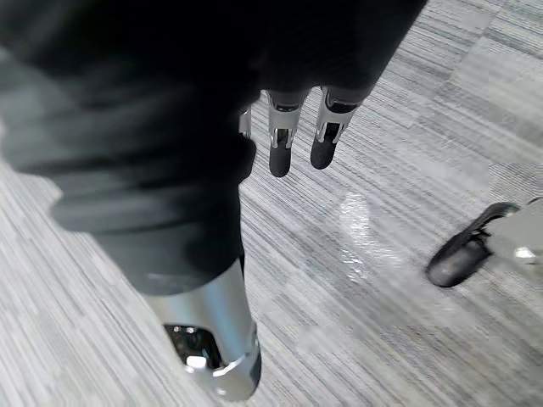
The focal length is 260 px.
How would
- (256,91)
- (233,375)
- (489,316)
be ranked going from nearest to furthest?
(256,91) < (233,375) < (489,316)

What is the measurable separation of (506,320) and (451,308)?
0.088m

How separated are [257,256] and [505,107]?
0.576 meters

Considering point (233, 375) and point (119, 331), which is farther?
point (119, 331)

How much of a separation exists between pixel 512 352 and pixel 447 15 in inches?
26.12

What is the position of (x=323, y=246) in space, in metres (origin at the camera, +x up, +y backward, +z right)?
(-0.074, -0.563, 0.135)

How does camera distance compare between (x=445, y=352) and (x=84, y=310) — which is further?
(x=84, y=310)

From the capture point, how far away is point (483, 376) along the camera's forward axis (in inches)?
18.00

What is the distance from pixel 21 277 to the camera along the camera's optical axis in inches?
40.97

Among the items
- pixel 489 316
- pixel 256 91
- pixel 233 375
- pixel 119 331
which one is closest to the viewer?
pixel 256 91

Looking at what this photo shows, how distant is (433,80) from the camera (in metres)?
0.521

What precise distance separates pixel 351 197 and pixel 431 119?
219 mm

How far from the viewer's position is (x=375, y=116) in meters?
0.555

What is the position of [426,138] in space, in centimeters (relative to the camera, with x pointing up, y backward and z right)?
(15.0, -51.5, 33.1)

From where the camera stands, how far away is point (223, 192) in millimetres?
61

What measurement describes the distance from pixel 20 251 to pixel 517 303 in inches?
61.43

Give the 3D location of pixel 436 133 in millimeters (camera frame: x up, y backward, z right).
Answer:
(159, -510, 348)

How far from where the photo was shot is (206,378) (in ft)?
0.361

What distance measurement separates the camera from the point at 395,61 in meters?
0.551

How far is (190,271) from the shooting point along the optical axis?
0.226ft

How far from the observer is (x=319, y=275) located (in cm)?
56.0

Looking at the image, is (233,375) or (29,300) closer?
(233,375)

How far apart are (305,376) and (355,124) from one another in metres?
0.559
